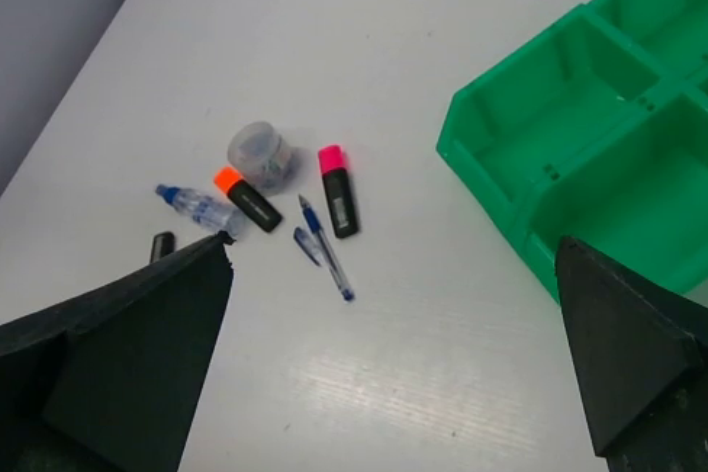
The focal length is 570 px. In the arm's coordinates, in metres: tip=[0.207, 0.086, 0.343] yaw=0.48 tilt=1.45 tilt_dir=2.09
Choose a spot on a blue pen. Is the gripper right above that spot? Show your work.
Blue pen: pixel (315, 225)
Going straight down, the gripper lands at: (560, 435)
Offset right in the picture ≈ -0.215 m
Offset up in the picture ≈ 0.203 m
Picture right, in the arm's axes = (cos(yaw), sin(yaw)) = (cos(0.48), sin(0.48)) = (0.887, 0.462)
Picture up, in the arm's axes = (-sin(yaw), cos(yaw)) = (-0.462, 0.887)
Move = offset right × picture right + offset up × picture up = -0.215 × (0.887, 0.462) + 0.203 × (-0.462, 0.887) = (-0.284, 0.081) m
New position = tip + move = (0.207, 0.086) + (-0.284, 0.081) = (-0.077, 0.167) m
Distance to move = √((-0.284)² + 0.081²) = 0.295 m
Lined up (within 0.02 m)? 0.295 ≥ 0.02, so no
